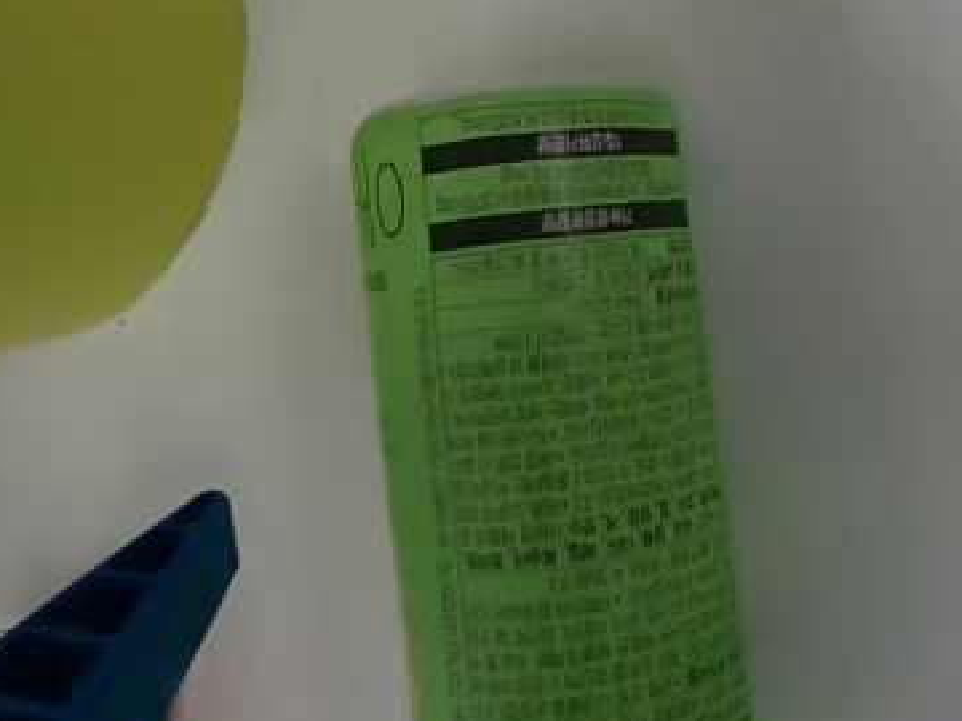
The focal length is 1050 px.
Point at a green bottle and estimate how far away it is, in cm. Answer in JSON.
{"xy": [559, 500], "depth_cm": 16.7}
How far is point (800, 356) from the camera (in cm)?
21.5
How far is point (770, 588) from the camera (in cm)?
21.5
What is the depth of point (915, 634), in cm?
20.5
